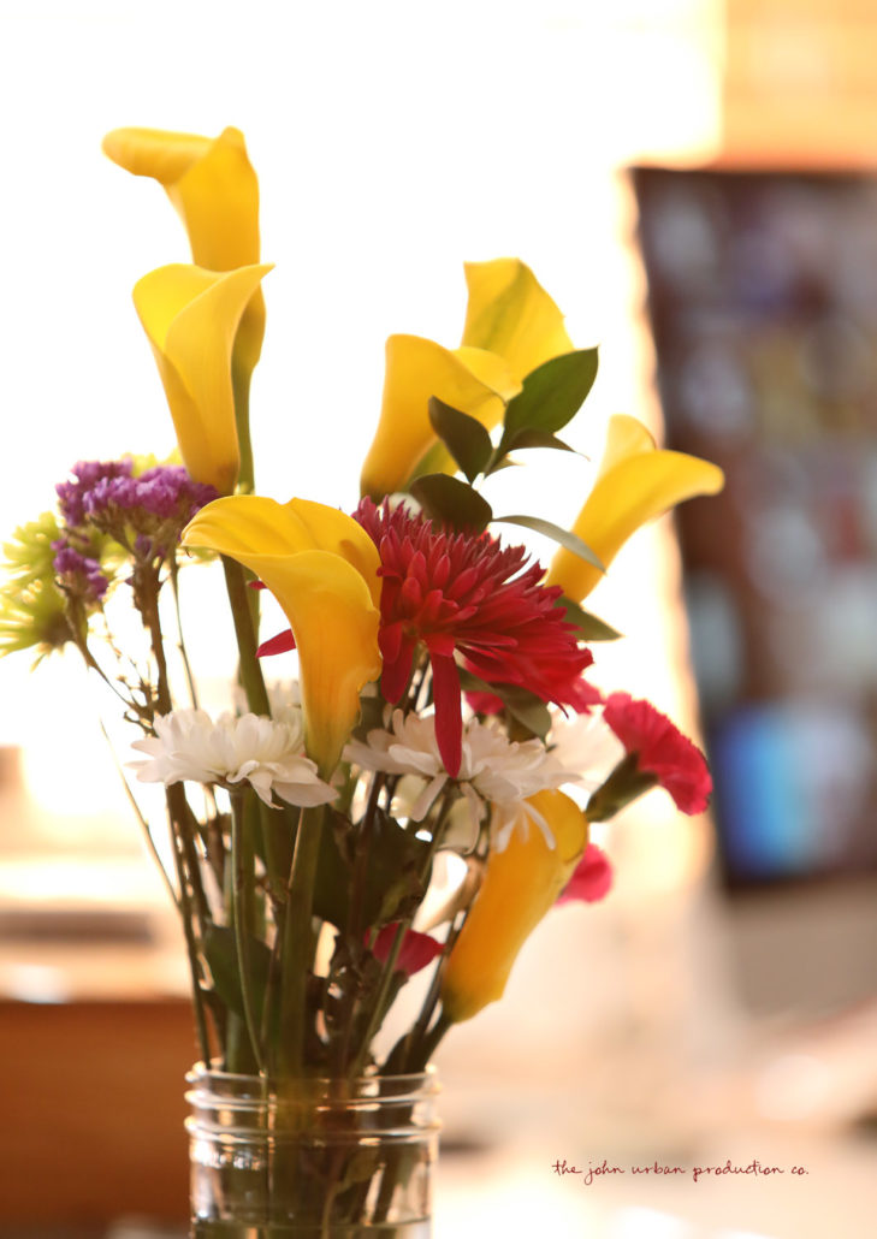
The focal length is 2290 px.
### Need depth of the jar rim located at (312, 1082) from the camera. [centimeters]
68.2

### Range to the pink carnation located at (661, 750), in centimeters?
72.3

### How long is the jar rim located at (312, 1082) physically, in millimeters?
76

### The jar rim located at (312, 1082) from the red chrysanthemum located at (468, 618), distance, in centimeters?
15.3

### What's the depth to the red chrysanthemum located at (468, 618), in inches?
25.0

